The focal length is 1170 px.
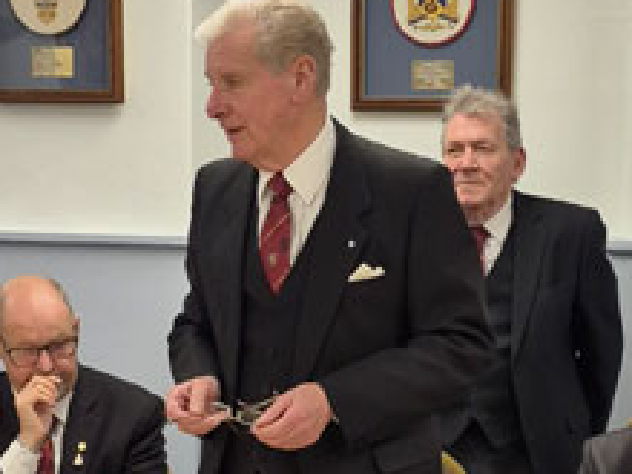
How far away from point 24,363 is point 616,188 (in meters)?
1.68

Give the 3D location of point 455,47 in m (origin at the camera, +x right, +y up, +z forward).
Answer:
(0.40, 0.55, 3.35)

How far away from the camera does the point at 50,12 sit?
3.51 meters

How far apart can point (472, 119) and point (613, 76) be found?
0.71 meters

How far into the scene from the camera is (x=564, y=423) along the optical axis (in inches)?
105

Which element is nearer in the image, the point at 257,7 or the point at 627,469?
the point at 257,7

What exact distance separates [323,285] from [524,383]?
1.06 metres

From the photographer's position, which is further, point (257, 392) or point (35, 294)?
point (35, 294)

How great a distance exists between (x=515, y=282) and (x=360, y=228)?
1036mm

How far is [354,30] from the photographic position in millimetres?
3441

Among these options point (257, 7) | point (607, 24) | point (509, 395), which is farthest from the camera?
point (607, 24)

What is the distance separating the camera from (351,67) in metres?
3.46

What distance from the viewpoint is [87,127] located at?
11.6ft

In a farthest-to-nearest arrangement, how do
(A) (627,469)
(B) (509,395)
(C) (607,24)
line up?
(C) (607,24), (B) (509,395), (A) (627,469)

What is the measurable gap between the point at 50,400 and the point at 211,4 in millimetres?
1532

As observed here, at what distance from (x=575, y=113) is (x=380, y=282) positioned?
171 centimetres

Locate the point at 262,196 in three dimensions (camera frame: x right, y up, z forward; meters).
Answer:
(-0.08, 0.06, 1.81)

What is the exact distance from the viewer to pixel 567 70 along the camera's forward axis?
3.26 metres

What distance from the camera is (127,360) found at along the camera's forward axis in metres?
3.53

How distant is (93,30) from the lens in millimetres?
3490

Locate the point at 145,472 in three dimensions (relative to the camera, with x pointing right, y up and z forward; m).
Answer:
(-0.34, -0.47, 2.42)

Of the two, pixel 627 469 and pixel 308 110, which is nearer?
pixel 308 110

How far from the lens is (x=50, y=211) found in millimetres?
3599
